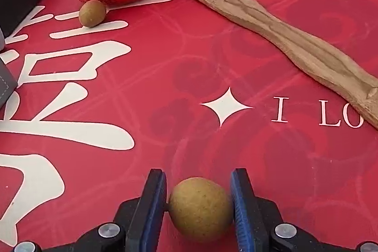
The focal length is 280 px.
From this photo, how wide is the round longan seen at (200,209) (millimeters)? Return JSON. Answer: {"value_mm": 27}
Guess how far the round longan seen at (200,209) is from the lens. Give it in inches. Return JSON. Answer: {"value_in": 4.0}
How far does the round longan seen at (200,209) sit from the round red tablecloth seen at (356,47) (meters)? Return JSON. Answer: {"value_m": 0.157}
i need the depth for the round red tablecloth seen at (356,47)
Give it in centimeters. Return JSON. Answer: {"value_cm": 17.7}
